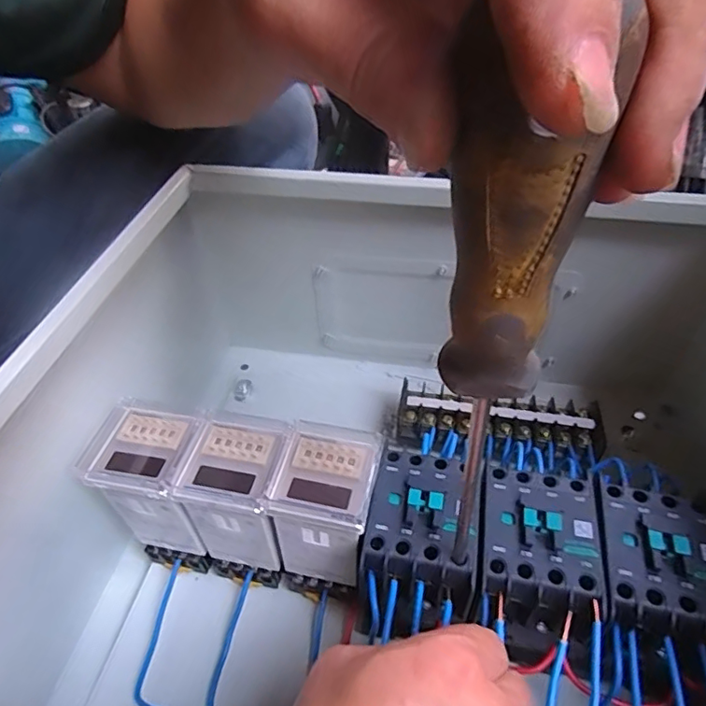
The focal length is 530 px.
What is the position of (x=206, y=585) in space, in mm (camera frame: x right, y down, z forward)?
(-96, 152, 346)

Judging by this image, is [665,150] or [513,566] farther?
[513,566]

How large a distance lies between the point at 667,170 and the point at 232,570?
0.326m

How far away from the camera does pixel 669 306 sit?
39.7 centimetres

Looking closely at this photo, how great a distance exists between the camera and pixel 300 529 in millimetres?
279

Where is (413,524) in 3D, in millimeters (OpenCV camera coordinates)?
(31, 88, 271)

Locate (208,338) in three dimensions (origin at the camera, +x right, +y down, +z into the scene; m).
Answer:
(-0.133, -0.013, 0.488)

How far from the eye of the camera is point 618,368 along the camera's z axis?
45.3 centimetres

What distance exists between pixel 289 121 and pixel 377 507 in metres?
0.297

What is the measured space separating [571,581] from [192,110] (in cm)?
32.6

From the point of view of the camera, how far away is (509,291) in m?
0.127

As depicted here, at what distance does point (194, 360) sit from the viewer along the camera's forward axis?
1.612 ft

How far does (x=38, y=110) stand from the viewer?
1.238 metres

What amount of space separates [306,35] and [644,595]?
26.7 centimetres

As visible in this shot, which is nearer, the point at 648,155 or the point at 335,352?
the point at 648,155

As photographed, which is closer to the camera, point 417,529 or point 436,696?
point 436,696

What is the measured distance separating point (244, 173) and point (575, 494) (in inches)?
11.52

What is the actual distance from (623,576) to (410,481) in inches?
4.33

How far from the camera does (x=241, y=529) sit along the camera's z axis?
293 millimetres

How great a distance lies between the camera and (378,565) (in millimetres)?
264

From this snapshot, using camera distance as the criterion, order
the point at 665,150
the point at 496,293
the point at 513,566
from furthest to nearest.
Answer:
the point at 513,566 → the point at 496,293 → the point at 665,150

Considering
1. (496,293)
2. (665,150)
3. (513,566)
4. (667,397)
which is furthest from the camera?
(667,397)

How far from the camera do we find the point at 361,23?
0.366 ft
